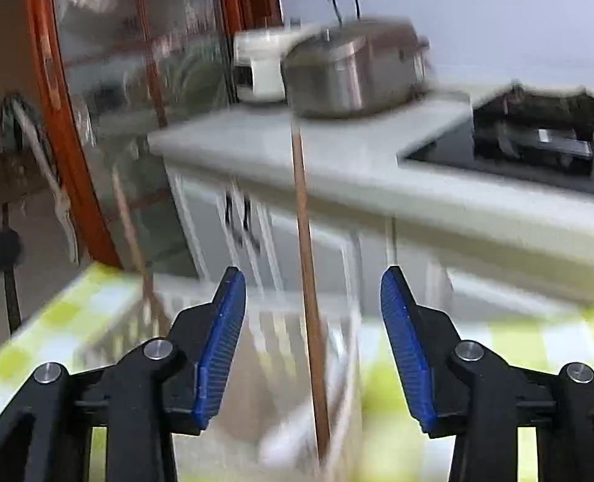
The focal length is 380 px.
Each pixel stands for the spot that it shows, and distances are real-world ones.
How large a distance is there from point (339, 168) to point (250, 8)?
3.349ft

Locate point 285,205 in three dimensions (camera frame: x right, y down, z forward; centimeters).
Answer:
(-2.1, -6.4, 69.5)

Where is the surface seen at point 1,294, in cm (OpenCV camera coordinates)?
(-188.9, 42.2, 189.4)

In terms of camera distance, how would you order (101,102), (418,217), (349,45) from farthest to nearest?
(101,102) → (349,45) → (418,217)

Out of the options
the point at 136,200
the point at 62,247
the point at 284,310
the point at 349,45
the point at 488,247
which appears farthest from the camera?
the point at 62,247

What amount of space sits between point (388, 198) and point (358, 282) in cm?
21.0

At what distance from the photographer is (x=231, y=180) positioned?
794 mm

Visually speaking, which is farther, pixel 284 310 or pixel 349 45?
pixel 349 45

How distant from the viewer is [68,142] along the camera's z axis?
37.22 inches

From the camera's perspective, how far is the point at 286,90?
0.825 metres

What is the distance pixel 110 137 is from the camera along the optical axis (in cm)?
107.2

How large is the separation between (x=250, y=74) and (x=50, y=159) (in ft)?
5.363

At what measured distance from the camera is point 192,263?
146.8cm

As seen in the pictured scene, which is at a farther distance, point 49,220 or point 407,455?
point 49,220

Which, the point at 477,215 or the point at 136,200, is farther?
the point at 136,200

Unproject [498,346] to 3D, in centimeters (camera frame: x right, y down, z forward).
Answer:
(19.4, 11.0, 32.7)

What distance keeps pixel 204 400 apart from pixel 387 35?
815mm

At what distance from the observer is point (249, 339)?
0.795ft

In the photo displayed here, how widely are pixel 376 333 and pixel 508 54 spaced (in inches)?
31.00

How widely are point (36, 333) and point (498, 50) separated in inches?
43.43

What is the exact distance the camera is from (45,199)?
3438 mm

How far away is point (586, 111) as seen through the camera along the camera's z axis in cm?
43.6

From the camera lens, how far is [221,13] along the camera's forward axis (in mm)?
1186
